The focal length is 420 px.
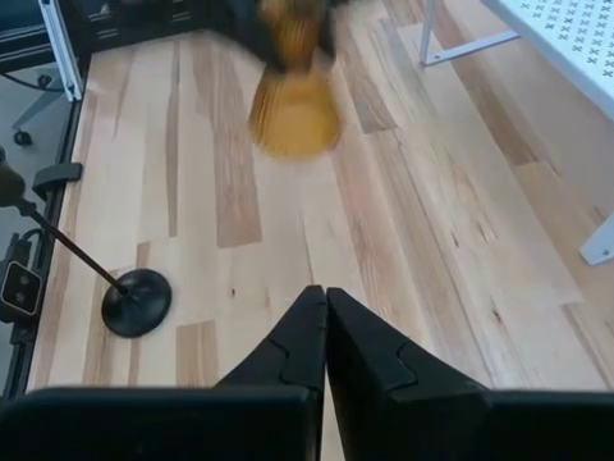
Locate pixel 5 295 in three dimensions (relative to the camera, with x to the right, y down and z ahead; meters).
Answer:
(-0.274, 0.059, 0.360)

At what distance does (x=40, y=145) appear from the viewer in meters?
0.54

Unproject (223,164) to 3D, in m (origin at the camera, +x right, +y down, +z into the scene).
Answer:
(-0.099, -0.077, 0.482)

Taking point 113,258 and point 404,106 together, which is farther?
point 404,106

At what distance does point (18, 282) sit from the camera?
14.89 inches

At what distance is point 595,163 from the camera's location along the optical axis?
0.43 m

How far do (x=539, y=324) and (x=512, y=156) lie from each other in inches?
7.16

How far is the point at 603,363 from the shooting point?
0.33m

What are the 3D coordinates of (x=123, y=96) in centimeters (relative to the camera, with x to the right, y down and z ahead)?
(-25.9, -18.8, 57.1)

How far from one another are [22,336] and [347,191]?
0.35m

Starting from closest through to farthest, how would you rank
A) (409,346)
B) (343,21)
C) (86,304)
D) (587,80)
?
1. (409,346)
2. (587,80)
3. (86,304)
4. (343,21)

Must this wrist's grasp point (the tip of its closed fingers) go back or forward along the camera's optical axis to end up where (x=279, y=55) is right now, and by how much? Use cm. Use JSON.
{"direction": "forward", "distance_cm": 13.6}

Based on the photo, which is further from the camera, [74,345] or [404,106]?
[404,106]

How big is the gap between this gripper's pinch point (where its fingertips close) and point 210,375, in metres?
0.28

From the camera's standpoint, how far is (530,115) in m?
0.47

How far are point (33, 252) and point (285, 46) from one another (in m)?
0.37

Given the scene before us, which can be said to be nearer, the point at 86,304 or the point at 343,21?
the point at 86,304

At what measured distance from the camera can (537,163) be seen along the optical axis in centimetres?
43.5

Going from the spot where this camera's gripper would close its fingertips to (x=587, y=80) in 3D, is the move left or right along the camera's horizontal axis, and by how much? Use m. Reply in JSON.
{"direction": "right", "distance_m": 0.194}

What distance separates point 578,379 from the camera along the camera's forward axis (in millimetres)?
324

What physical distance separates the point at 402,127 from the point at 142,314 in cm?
34.3

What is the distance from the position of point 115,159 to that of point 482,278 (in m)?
0.44

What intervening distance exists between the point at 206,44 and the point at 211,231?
338mm

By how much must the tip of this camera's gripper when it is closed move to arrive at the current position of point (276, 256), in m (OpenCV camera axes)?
(-0.035, 0.007, 0.300)

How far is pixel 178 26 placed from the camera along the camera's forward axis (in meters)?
0.63

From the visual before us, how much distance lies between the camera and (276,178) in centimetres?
46.1

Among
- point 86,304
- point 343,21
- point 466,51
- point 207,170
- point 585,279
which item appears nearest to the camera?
point 585,279
